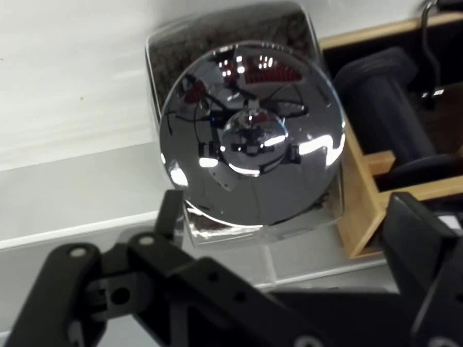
> Before the grasp: does the round shiny metal lid near (252,123) fit within a 17 cm grip aperture? Answer yes or no.
yes
> Checking: how far is the round shiny metal lid near (252,123) from my camera right now, in centimetres? Reply in plain English.
Estimated at 26.0 cm.
